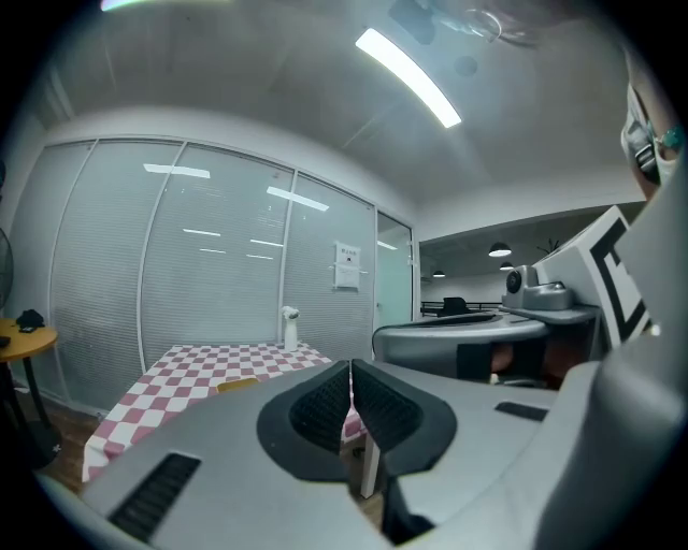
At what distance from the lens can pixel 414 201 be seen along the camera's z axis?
266.9cm

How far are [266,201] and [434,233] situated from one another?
2443mm

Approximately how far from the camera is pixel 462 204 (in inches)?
83.57

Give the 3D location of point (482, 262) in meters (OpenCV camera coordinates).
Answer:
(4.664, -0.449, 4.556)

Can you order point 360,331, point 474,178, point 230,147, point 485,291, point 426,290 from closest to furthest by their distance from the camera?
1. point 230,147
2. point 360,331
3. point 474,178
4. point 485,291
5. point 426,290

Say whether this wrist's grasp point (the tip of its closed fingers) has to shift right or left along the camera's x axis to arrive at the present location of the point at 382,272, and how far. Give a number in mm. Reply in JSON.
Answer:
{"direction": "right", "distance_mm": 470}

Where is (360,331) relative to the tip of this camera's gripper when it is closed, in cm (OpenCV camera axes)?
(16.5, 56.4, 162.7)

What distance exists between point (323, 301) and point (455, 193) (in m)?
2.675

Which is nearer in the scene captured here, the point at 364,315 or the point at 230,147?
the point at 230,147

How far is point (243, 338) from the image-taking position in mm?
1071

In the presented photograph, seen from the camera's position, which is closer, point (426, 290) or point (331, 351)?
point (331, 351)

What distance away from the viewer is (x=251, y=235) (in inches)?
46.24

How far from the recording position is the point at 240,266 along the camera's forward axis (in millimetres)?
1115

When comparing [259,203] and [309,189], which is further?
[309,189]

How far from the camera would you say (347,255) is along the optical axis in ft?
5.622

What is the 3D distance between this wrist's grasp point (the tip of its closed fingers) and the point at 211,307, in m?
1.306

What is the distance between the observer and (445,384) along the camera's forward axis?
0.227 feet

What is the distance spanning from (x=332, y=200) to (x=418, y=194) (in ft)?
6.374

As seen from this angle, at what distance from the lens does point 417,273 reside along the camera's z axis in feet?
8.189

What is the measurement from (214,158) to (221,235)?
0.734 m

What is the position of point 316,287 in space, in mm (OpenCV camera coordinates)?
(-262, 107, 1479)

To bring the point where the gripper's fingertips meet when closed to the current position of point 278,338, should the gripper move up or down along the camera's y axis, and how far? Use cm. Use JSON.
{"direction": "down", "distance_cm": 45.9}

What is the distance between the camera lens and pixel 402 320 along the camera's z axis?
7.415 feet

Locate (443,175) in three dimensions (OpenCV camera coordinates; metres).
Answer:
(1.724, -1.761, 2.323)

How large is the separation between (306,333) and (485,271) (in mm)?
5923

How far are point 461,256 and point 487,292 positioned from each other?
5.145 feet

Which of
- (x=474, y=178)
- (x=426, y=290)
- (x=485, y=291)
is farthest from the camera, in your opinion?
(x=426, y=290)
